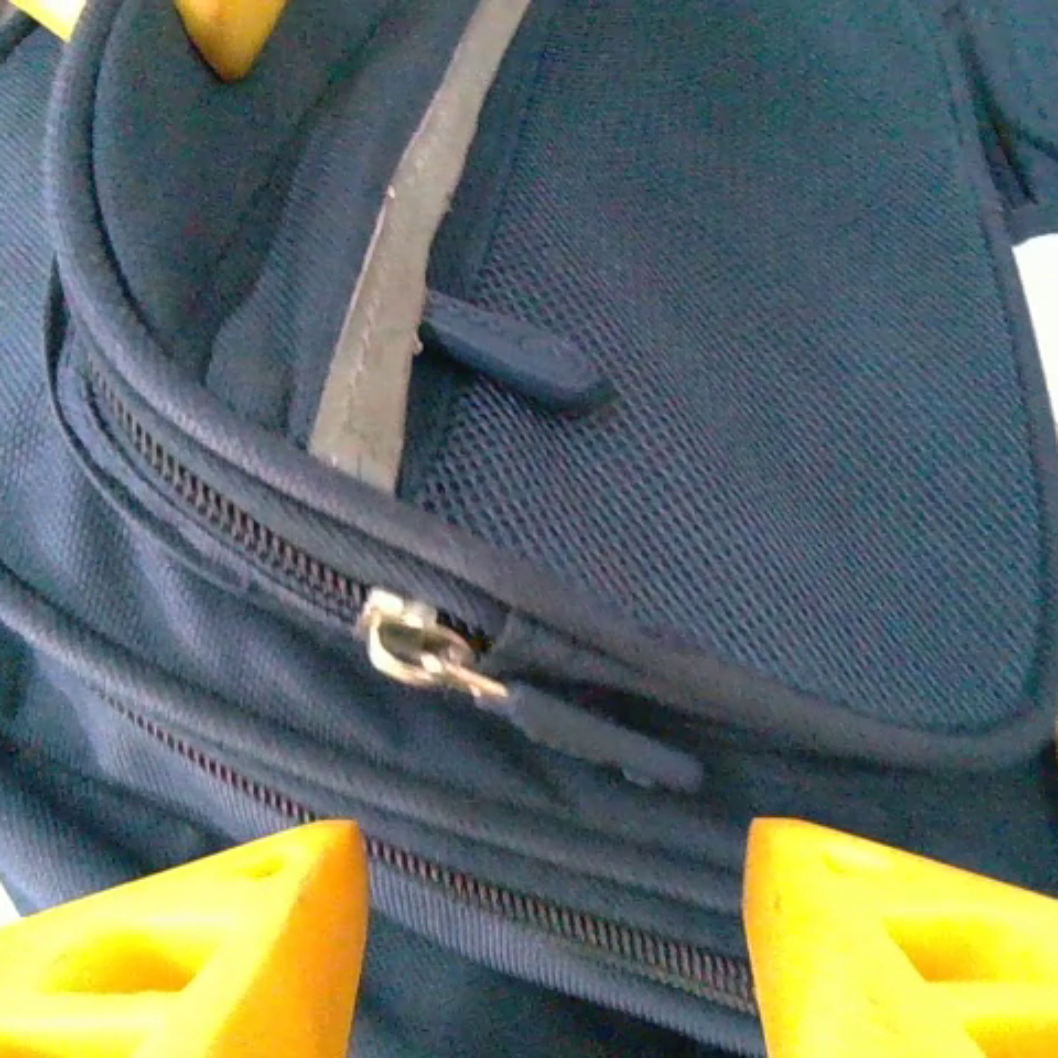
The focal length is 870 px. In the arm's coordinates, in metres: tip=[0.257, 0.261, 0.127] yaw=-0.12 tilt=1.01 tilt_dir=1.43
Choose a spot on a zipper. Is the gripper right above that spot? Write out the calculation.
Zipper: pixel (697, 970)
Going straight down, the gripper lands at: (554, 899)
Error right in the image ≈ 0.019 m
Error up in the image ≈ -0.008 m
Image right, in the arm's axes = (cos(yaw), sin(yaw)) = (cos(-0.12), sin(-0.12)) = (0.993, -0.120)
Image up, in the arm's axes = (-sin(yaw), cos(yaw)) = (0.120, 0.993)
Move = error right · image right + error up · image up = 0.019 · (0.993, -0.120) + (-0.008) · (0.120, 0.993) = (0.018, -0.010) m
Target = tip + move = (0.257, 0.261) + (0.018, -0.010) = (0.275, 0.251) m
Length of the move = √(0.018² + (-0.010)²) = 0.021 m
Lined up (within 0.02 m)? 0.021 ≥ 0.02, so no
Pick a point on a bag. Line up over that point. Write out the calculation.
Bag: pixel (697, 534)
Going straight down, the gripper lands at: (554, 899)
Error right in the image ≈ 0.019 m
Error up in the image ≈ 0.043 m
Image right, in the arm's axes = (cos(yaw), sin(yaw)) = (cos(-0.12), sin(-0.12)) = (0.993, -0.120)
Image up, in the arm's axes = (-sin(yaw), cos(yaw)) = (0.120, 0.993)
Move = error right · image right + error up · image up = 0.019 · (0.993, -0.120) + 0.043 · (0.120, 0.993) = (0.024, 0.040) m
Target = tip + move = (0.257, 0.261) + (0.024, 0.040) = (0.281, 0.301) m
Length of the move = √(0.024² + 0.040²) = 0.047 m
Lined up to begin with (within 0.02 m)? 0.047 ≥ 0.02, so no
